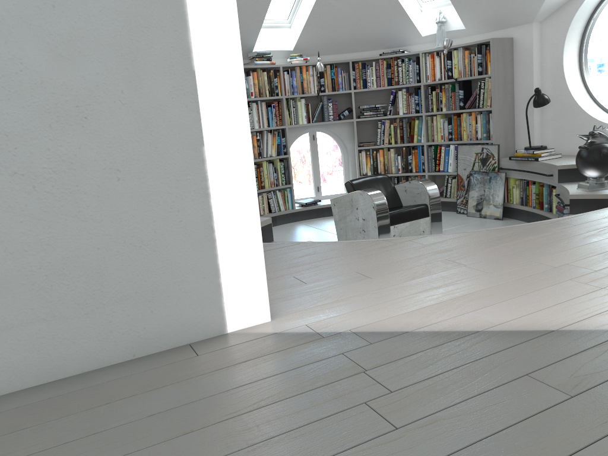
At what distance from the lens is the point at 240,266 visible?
5.82ft

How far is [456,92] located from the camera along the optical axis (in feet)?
21.2

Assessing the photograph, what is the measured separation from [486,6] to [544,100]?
1.26 metres

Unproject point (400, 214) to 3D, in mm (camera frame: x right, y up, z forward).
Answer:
(904, -17, 4930)

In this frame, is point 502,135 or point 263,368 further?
point 502,135

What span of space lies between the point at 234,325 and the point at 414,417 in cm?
77

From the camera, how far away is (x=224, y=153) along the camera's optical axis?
170cm

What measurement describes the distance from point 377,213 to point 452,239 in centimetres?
204

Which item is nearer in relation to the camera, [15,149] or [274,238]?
[15,149]

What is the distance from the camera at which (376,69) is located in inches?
271

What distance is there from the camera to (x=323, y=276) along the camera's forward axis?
2299mm

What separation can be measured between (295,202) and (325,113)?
1273 millimetres

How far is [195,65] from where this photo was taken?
163 centimetres

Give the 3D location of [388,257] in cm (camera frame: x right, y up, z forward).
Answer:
(40, -22, 250)

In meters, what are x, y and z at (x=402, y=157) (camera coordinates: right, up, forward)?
(1.32, 0.73, 7.03)

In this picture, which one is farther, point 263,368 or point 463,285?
point 463,285

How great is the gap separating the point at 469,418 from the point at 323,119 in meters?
6.16

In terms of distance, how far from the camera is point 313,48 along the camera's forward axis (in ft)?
23.0

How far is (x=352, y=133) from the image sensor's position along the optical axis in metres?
7.39

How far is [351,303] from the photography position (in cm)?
195

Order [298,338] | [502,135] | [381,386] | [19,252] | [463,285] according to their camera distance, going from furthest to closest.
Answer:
[502,135] → [463,285] → [298,338] → [19,252] → [381,386]

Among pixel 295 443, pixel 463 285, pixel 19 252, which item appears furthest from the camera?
pixel 463 285

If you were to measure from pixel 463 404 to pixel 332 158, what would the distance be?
33.5 m
